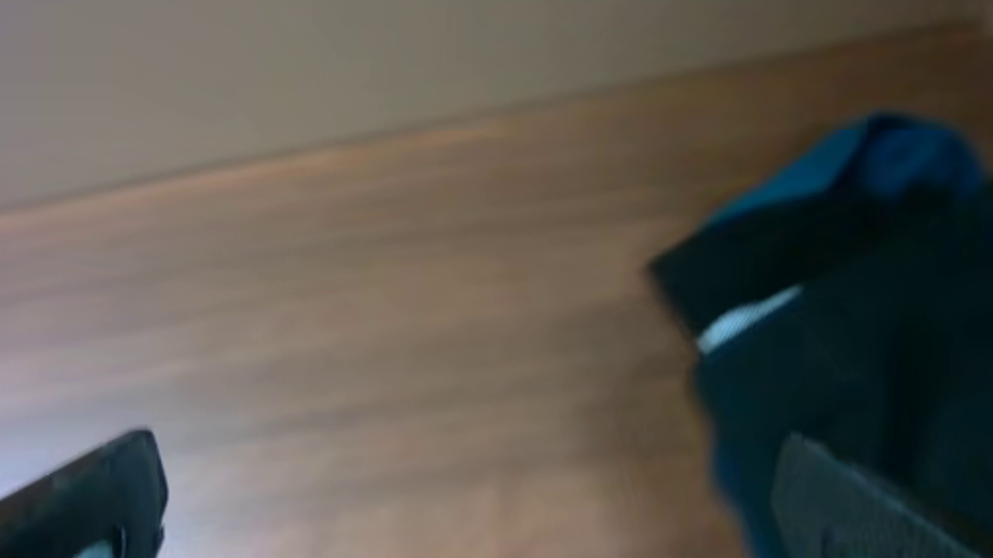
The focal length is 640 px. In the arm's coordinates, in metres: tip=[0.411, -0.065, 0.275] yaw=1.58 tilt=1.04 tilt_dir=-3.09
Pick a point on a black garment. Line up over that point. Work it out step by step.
Black garment: at (933, 362)
Spot straight below the gripper: below the picture
Offset right in the picture ~ 0.215 m
Offset up in the picture ~ 0.108 m
Picture right, in the arm's axes = (cos(yaw), sin(yaw)) = (cos(1.58), sin(1.58)) = (-0.009, 1.000)
Picture up, in the arm's axes = (-sin(yaw), cos(yaw)) = (-1.000, -0.009)
Move = offset right * picture right + offset up * picture up = 0.215 * (-0.009, 1.000) + 0.108 * (-1.000, -0.009) = (-0.110, 0.214) m
Goal = tip + move = (0.411, -0.065) + (-0.110, 0.214) = (0.301, 0.149) m
Distance to move = sqrt((-0.110)**2 + 0.214**2) = 0.241 m
Already lined up (within 0.02 m)? 0.241 >= 0.02, so no
